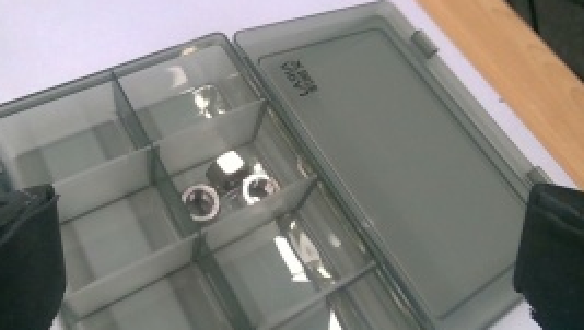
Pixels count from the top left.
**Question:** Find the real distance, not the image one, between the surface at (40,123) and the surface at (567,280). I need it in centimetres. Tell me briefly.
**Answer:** Around 22.2 cm.

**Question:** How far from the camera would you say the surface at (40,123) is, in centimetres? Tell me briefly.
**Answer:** 22.2 cm from the camera.

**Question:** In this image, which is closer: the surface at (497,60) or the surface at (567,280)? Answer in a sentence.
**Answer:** The surface at (567,280) is closer to the camera.

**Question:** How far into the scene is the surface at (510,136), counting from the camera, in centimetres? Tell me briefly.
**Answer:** Roughly 31.9 cm.

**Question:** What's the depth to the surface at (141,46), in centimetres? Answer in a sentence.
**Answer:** The surface at (141,46) sits about 28.8 cm away.

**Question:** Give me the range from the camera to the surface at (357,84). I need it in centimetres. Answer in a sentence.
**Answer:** It's about 30.2 cm away.

